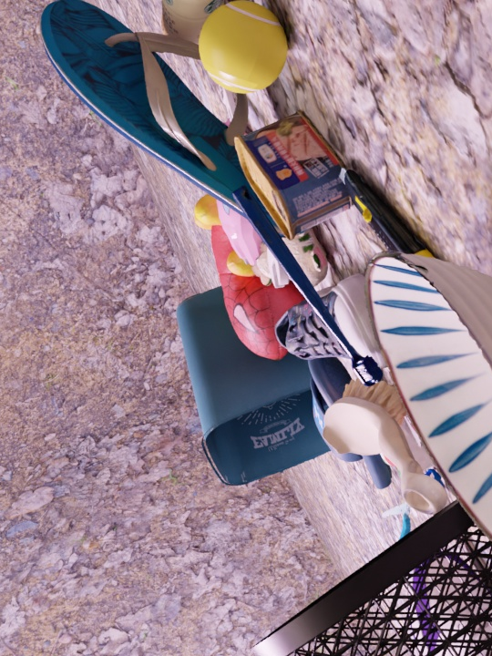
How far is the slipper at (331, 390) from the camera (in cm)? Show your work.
Edge pixels: (321, 358), (378, 489)
True size parallel to the image plane ≈ 15.7 cm
Size in the image = √((378 − 321)² + (489 − 358)²) = 143 px
Focal length ≈ 840 px
Depth = focal length × true size / size in the image = 840 × 15.7 / 143 = 92.2 cm
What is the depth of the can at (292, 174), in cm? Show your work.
Edge pixels: (270, 123), (322, 221)
True size parallel to the image plane ≈ 8.9 cm
Size in the image = √((322 − 270)² + (221 − 123)²) = 111 px
Depth = focal length × true size / size in the image = 840 × 8.9 / 111 = 67.4 cm
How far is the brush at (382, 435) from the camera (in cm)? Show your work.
Edge pixels: (326, 409), (449, 501)
True size parallel to the image plane ≈ 11.3 cm
Size in the image = √((449 − 326)² + (501 − 409)²) = 154 px
Depth = focal length × true size / size in the image = 840 × 11.3 / 154 = 61.6 cm
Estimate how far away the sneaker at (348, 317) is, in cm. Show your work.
Edge pixels: (276, 330), (374, 330)
True size parallel to the image plane ≈ 9.1 cm
Size in the image = 374 − 276 = 98 px
Depth = focal length × true size / size in the image = 840 × 9.1 / 98 = 78.0 cm
